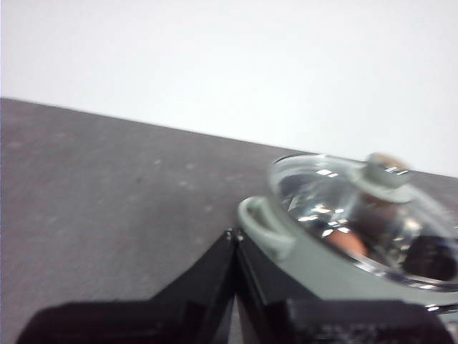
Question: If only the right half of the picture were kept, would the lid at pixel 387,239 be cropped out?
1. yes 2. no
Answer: 2

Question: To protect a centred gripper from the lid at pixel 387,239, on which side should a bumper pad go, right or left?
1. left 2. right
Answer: 2

